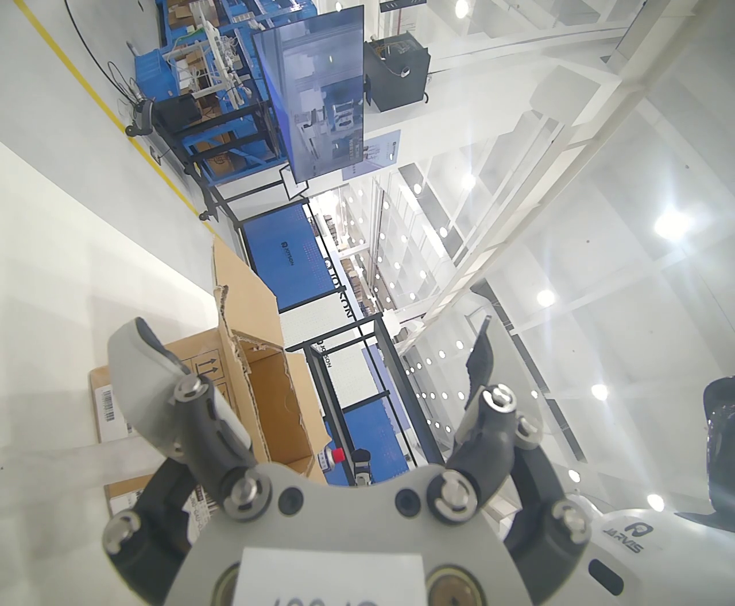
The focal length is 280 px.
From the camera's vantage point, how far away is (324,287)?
3.627 meters

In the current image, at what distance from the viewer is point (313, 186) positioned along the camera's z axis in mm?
3636

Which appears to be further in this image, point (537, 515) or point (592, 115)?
point (592, 115)

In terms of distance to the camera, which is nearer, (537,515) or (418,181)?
(537,515)

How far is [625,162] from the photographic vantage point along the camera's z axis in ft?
12.124

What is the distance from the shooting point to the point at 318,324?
350.8cm

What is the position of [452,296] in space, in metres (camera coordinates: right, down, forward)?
(2.229, -0.243, 6.042)

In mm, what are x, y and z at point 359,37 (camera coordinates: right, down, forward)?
(64, -2019, 1939)

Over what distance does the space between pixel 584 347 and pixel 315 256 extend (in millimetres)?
4541

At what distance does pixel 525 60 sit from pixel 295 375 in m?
4.839

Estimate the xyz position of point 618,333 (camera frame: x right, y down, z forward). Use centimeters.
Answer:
(408.8, 38.4, 398.1)

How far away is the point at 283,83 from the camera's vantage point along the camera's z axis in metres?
2.057

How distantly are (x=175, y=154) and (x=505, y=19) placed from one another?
14.800ft

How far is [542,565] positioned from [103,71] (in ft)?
9.843

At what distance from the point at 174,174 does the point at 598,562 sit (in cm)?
325.5

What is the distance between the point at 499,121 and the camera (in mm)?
3848

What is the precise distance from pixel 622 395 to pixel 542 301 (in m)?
1.849

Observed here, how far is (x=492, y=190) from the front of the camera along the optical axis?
4.581m

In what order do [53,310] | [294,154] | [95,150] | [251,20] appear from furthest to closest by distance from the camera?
1. [251,20]
2. [294,154]
3. [95,150]
4. [53,310]

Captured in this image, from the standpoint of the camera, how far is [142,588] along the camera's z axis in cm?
5.6

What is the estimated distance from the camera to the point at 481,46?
326.6 centimetres

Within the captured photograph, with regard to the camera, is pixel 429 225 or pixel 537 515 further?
pixel 429 225

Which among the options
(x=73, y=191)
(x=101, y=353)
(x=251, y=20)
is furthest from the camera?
(x=251, y=20)
